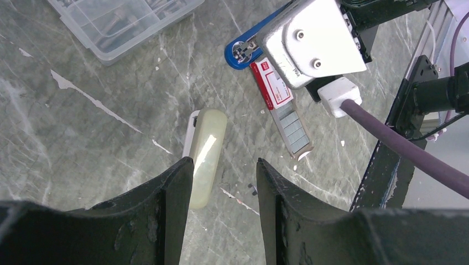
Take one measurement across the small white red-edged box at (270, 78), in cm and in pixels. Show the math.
Physical span ≈ 6.6 cm
Edges: (262, 59), (282, 105)
Apparent span = sqrt((282 - 262)^2 + (105 - 59)^2) = 50 px
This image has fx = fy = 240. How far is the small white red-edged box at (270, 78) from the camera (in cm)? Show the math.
Depth = focal length * physical span / apparent span = 240 * 6.6 / 50 = 31.7 cm
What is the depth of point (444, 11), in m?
0.570
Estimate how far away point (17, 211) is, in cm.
3.4
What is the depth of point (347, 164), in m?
0.392
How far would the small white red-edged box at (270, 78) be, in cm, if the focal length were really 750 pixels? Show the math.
Depth = focal length * physical span / apparent span = 750 * 6.6 / 50 = 99.0 cm
